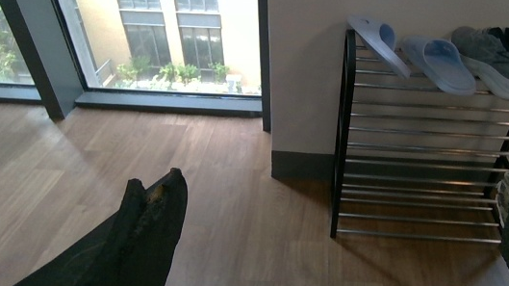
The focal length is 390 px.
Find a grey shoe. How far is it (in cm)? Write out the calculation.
Position in the image: (496, 55)
Edges: (497, 28), (497, 95)
Size in the image = 95 - 28 = 67 px
Actual size ≈ 13.9 cm
Depth = focal length * actual size / size in the image = 390 * 13.9 / 67 = 80.9 cm
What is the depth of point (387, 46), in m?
0.777
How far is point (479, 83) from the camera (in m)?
0.946
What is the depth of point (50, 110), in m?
1.540
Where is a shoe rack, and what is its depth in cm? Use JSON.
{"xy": [474, 137], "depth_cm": 111.5}
